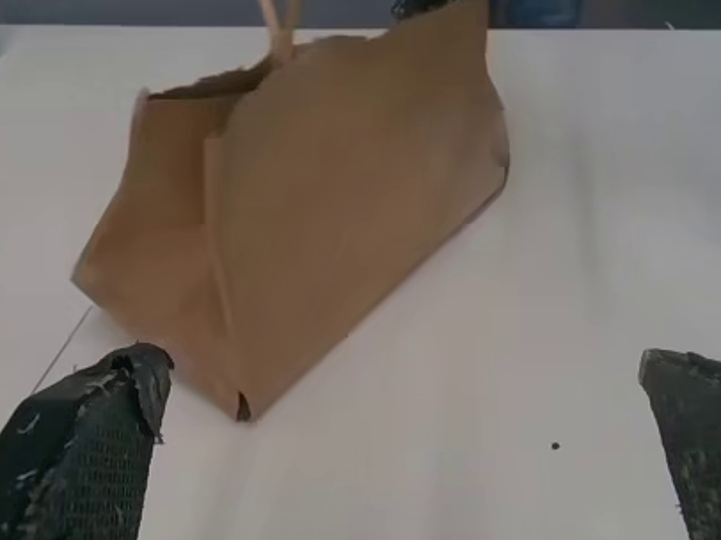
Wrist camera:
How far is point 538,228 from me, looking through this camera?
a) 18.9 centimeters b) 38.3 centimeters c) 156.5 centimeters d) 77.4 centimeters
b
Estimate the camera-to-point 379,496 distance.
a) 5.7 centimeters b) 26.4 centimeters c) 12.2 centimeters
b
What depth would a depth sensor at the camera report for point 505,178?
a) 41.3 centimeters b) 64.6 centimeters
a
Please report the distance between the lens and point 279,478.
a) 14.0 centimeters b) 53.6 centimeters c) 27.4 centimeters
c
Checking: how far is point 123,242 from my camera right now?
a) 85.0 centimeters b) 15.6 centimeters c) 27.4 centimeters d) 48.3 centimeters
c
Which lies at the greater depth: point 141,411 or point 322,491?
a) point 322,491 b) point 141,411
a
